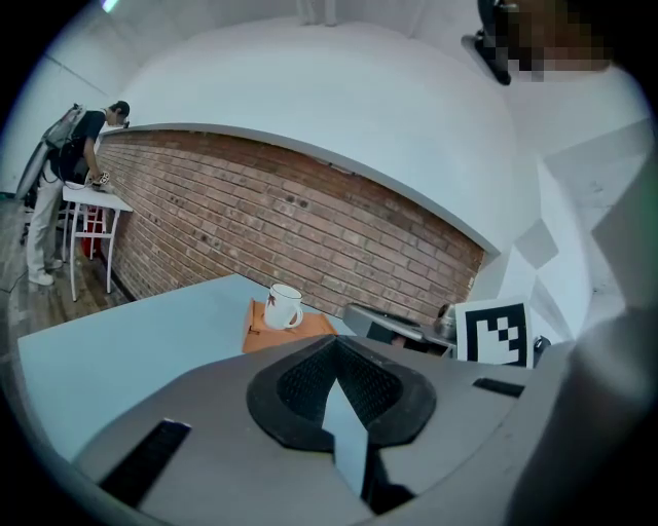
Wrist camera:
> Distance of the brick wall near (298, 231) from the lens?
It's about 69.4 centimetres away.
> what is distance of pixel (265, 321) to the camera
32.8 centimetres.
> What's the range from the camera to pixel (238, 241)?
The depth is 69.8 centimetres.
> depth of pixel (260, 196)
The depth is 68.5 centimetres.
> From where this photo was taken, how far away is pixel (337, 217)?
Its depth is about 69.1 centimetres.
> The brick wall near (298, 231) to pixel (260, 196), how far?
I get 26.3 centimetres.
